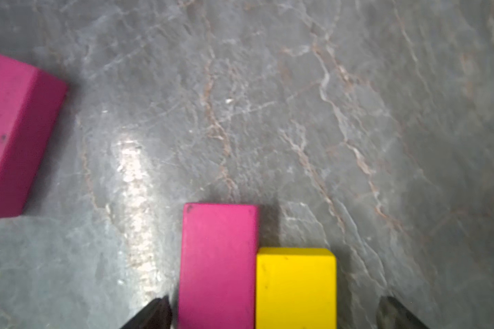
1. how far the magenta block seen at (x=216, y=290) from gripper fingers
Close to 2.6 centimeters.
